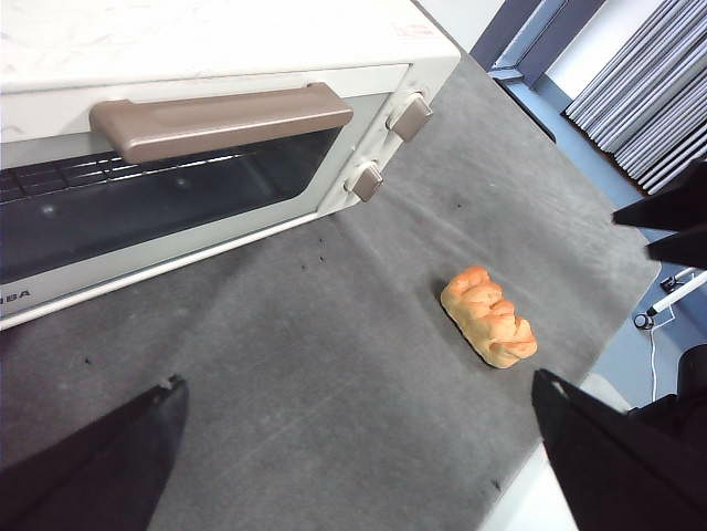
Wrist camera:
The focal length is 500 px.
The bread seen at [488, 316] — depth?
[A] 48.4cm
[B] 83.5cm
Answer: A
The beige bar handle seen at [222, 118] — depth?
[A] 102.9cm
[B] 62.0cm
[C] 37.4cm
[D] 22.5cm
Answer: D
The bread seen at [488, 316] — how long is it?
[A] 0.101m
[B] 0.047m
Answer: A
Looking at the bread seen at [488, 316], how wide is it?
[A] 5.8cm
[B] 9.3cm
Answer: A
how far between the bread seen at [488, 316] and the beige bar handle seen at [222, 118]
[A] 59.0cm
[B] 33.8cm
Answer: B
